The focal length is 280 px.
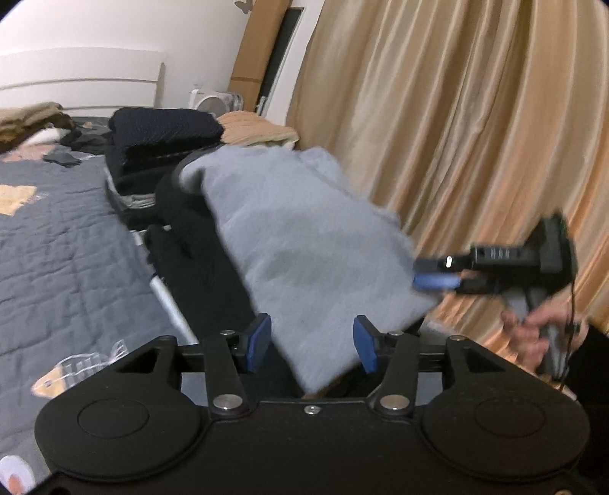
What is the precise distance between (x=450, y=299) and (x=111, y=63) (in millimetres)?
2091

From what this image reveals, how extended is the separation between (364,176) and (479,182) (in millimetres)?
516

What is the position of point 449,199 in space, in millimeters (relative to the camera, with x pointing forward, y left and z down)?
(969, -511, -198)

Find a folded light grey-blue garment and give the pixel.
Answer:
(304, 236)

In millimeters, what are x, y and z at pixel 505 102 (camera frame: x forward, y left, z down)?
(738, -685, -531)

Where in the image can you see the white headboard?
[76, 76]

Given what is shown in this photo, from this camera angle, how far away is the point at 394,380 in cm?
7.0

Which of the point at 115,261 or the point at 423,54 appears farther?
the point at 423,54

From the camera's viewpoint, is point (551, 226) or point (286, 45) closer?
point (551, 226)

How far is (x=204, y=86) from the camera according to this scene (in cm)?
160.4

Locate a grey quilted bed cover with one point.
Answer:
[57, 248]

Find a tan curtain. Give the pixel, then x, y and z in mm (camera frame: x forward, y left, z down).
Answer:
(456, 114), at (892, -546, -525)

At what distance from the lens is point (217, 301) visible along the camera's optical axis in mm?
253

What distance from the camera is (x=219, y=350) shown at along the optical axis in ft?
0.287

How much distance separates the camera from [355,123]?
119.7cm

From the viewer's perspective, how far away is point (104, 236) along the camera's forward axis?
430 mm

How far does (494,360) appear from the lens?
73 millimetres

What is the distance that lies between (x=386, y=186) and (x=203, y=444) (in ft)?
3.996

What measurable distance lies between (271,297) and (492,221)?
967 millimetres

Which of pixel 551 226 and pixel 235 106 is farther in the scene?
pixel 235 106

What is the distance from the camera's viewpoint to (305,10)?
1.283 metres
